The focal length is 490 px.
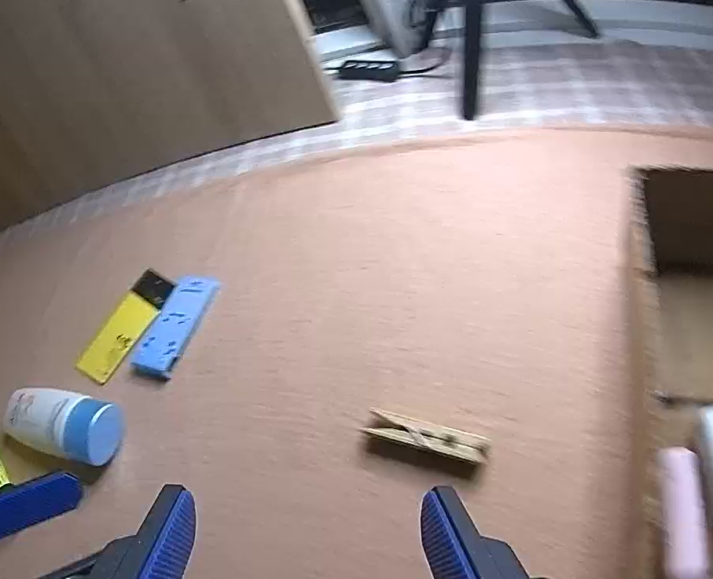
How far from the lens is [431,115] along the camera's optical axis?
1.227ft

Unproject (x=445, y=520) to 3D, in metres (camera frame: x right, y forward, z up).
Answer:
(0.020, 0.095, -0.049)

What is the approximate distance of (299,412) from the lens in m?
0.251

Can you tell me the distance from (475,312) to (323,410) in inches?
3.79

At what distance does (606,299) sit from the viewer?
0.232 metres

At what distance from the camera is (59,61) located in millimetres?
391

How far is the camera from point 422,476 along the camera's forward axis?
0.210 meters

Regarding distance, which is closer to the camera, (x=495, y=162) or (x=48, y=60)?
(x=495, y=162)

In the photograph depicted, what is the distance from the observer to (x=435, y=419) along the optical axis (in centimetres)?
22.5

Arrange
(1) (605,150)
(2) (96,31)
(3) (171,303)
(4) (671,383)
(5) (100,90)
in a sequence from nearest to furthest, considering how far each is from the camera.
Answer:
(4) (671,383), (1) (605,150), (3) (171,303), (2) (96,31), (5) (100,90)

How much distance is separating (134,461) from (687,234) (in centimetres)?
34.6

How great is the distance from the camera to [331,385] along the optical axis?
0.255 meters

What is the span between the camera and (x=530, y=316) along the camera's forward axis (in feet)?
0.790

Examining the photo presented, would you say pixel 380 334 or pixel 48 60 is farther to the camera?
pixel 48 60

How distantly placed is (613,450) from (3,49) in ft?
2.062

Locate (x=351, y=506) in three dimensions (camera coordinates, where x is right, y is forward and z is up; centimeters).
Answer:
(-0.1, 21.1, -10.1)

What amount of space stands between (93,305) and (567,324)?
36.6 cm

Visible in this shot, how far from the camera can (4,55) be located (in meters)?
0.382

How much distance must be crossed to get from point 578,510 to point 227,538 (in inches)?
6.81

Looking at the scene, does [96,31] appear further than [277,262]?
Yes

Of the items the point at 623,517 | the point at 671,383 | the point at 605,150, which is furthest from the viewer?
the point at 605,150

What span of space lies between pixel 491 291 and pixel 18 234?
0.622m

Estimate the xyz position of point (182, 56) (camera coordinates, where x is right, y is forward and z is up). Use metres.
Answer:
(-0.148, 0.382, 0.216)
